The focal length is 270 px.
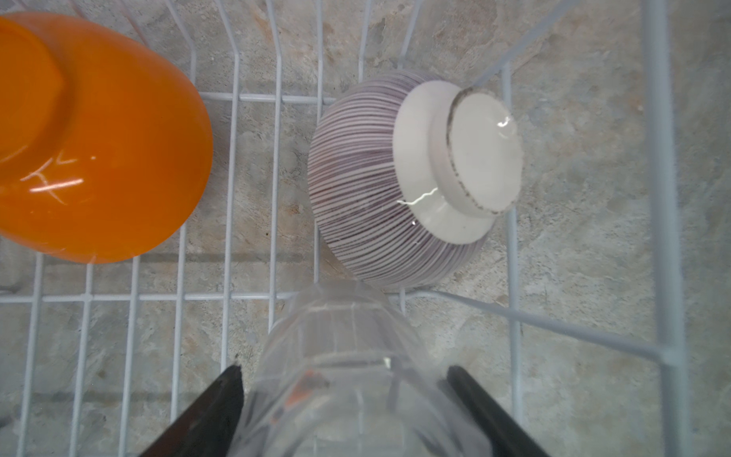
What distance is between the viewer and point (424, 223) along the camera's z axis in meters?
0.11

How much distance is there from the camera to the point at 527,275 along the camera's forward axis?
19.7 cm

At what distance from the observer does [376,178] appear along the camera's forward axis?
4.27 inches

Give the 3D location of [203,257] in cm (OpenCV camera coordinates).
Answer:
(-10.7, 1.8, 16.7)

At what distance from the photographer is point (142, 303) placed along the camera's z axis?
160 mm

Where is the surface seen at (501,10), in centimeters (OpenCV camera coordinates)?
(10.1, -15.4, 21.1)

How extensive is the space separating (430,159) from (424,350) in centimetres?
12.5

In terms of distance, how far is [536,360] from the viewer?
0.19 m

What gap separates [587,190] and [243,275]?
0.823 ft

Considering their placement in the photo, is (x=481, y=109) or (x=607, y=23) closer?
(x=481, y=109)

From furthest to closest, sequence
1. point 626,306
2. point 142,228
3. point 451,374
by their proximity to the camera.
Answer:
point 626,306 > point 142,228 > point 451,374

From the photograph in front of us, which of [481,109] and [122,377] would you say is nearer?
[481,109]

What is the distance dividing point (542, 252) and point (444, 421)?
176 mm

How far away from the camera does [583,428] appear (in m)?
0.19

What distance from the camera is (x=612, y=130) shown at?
0.21 metres

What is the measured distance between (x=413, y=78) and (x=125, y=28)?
0.20 meters

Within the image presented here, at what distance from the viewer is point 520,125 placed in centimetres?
20.5

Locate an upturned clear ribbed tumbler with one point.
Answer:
[334, 320]
